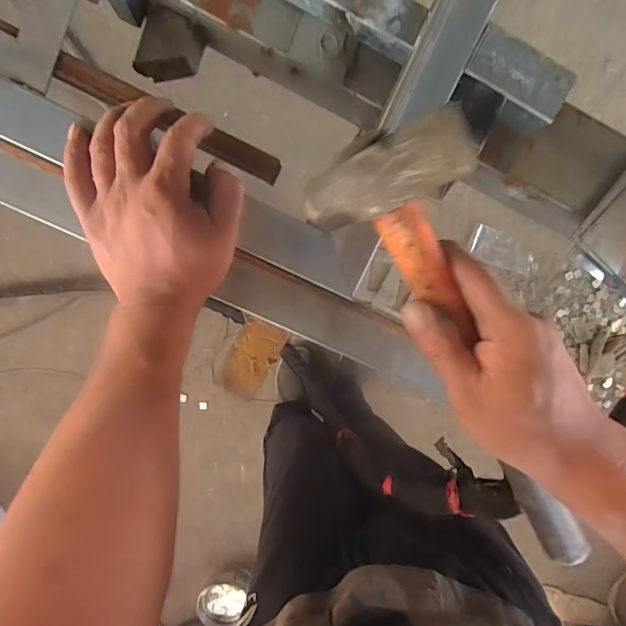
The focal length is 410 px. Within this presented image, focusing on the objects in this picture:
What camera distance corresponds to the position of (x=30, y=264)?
1104mm

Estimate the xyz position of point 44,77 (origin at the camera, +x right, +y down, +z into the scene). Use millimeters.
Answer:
(-203, -178, 313)

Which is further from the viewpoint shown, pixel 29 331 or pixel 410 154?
pixel 29 331

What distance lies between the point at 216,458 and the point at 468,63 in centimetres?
117.3

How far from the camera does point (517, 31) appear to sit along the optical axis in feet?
3.566

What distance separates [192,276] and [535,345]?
0.714 feet

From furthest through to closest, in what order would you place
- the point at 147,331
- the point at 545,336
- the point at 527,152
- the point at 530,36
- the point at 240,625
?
the point at 530,36, the point at 240,625, the point at 527,152, the point at 147,331, the point at 545,336

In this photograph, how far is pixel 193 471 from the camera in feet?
4.014

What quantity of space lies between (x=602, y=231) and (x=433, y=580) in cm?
40.2

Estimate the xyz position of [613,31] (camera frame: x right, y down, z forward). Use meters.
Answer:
(0.780, -0.729, 1.072)

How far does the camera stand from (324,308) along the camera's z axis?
341mm

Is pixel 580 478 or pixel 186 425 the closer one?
pixel 580 478

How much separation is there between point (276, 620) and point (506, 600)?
24.6 centimetres

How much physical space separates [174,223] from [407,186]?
151mm

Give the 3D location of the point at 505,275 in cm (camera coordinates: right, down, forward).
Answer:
(54.5, -10.6, 117.0)

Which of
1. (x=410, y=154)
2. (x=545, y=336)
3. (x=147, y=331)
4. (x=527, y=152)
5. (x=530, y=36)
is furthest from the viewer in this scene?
(x=530, y=36)

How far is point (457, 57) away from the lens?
311 mm

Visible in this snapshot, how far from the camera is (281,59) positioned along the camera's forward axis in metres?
0.349

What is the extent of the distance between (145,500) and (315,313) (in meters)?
0.180

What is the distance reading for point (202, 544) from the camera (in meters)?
1.370

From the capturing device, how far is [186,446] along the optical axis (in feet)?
3.956

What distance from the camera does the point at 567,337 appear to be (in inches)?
47.57

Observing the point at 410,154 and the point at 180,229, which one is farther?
the point at 180,229
